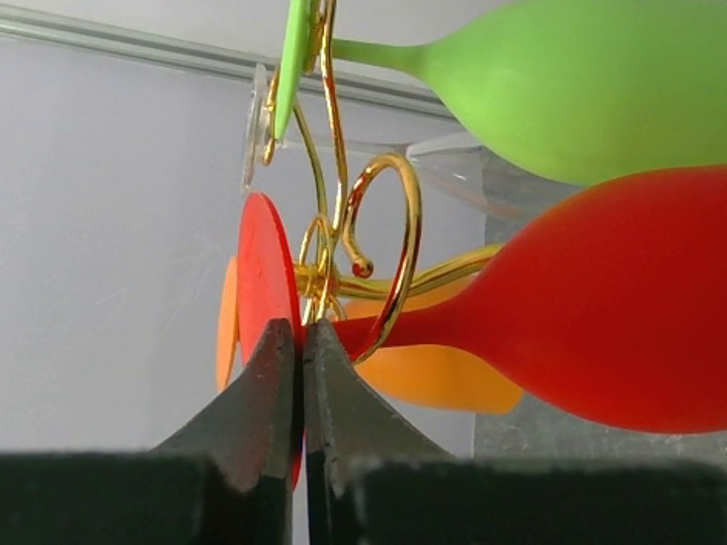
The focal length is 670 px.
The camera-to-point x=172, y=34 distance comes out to 33.1 inches.
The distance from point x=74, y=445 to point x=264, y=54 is 21.3 inches.
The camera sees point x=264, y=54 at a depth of 33.7 inches.
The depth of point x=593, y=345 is 6.0 inches.
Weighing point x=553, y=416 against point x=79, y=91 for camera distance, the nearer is point x=553, y=416.
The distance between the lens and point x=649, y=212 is 6.2 inches.
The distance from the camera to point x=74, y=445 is 30.4 inches.
